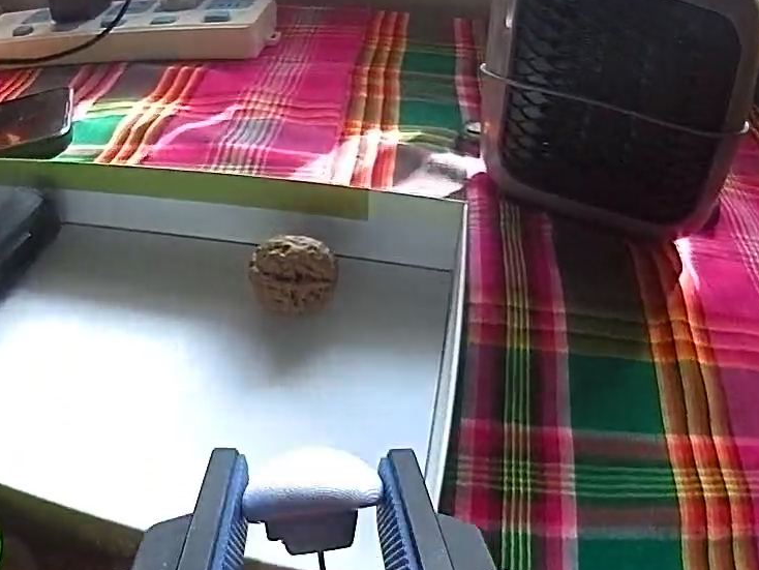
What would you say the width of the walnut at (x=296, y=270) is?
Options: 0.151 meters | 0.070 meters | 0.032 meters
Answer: 0.032 meters
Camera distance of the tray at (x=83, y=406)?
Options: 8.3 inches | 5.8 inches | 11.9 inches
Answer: 8.3 inches
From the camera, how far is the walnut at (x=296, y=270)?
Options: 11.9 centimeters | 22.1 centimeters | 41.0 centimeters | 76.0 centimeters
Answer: 22.1 centimeters
